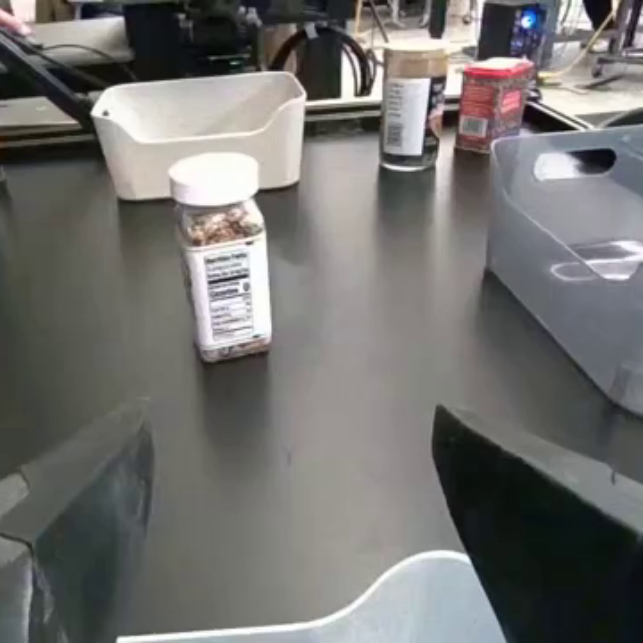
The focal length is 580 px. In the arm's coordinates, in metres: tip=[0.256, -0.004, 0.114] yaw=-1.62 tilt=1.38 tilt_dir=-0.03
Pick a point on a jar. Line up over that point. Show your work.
Jar: at (222, 233)
Where the gripper would land: below the picture
Error right in the picture ≈ -0.024 m
Error up in the picture ≈ 0.195 m
Picture right, in the arm's axes = (cos(yaw), sin(yaw)) = (cos(-1.62), sin(-1.62)) = (-0.049, -0.999)
Picture up, in the arm's axes = (-sin(yaw), cos(yaw)) = (0.999, -0.049)
Move = error right × picture right + error up × picture up = -0.024 × (-0.049, -0.999) + 0.195 × (0.999, -0.049) = (0.196, 0.014) m
Target = tip + move = (0.256, -0.004) + (0.196, 0.014) = (0.452, 0.010) m
Distance to move = √(0.196² + 0.014²) = 0.196 m
Lined up before moving (within 0.02 m)? 0.196 ≥ 0.02, so no
